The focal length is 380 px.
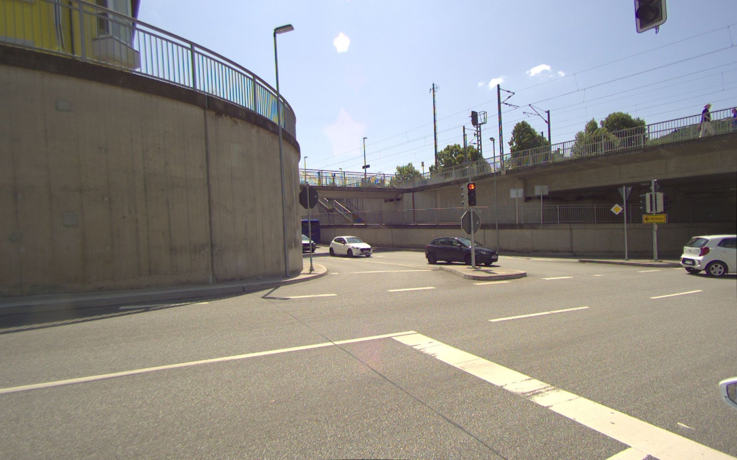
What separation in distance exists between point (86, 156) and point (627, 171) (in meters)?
28.6

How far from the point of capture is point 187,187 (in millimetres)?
9663

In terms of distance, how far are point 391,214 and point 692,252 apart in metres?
27.2

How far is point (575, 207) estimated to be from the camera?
32.2 m

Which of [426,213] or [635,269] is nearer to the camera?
[635,269]

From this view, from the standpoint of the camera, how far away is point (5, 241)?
711 centimetres

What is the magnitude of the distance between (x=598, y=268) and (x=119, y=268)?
16561 mm

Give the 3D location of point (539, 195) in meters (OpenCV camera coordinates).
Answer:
(12.09, -2.60, 27.26)

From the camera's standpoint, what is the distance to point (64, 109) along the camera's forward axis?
7.75m

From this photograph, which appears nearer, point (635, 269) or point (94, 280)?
point (94, 280)

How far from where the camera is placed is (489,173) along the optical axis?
2989 cm

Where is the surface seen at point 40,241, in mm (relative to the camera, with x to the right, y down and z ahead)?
(-6524, 169, 7459)

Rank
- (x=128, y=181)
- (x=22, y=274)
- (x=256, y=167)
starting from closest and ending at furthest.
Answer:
(x=22, y=274)
(x=128, y=181)
(x=256, y=167)

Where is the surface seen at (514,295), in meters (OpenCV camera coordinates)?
(3.34, 1.41, 8.82)

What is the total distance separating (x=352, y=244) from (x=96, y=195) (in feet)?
63.4

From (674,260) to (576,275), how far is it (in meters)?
4.97

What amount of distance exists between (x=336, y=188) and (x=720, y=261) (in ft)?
84.0

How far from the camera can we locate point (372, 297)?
8626 millimetres

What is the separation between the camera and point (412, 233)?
113 feet

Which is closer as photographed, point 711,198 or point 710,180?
point 710,180

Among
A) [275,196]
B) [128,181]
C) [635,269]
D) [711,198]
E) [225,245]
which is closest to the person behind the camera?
[128,181]

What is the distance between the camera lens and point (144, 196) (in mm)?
8809

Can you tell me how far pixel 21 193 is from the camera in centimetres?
727
